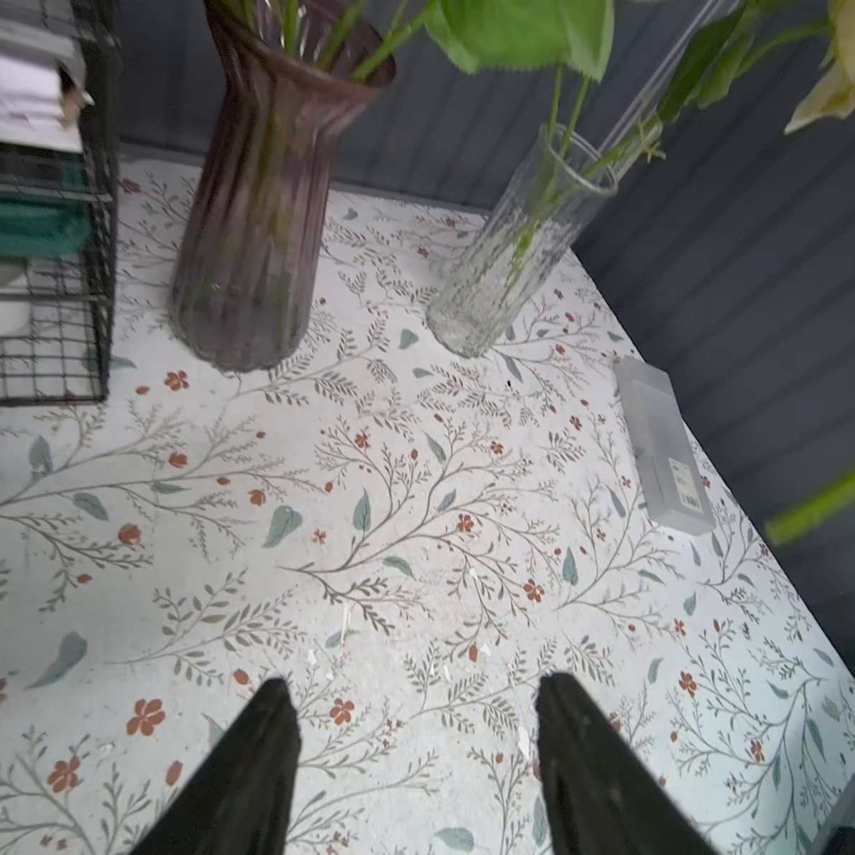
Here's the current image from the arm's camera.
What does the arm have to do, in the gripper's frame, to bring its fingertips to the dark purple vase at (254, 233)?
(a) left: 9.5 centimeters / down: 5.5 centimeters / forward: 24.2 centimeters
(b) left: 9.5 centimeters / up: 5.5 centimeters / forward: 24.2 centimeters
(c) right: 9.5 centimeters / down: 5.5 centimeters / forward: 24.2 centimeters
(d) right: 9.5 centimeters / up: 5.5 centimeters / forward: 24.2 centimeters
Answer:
(b) left: 9.5 centimeters / up: 5.5 centimeters / forward: 24.2 centimeters
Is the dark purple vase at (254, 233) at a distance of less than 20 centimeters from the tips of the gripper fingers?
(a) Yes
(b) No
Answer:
(b) No
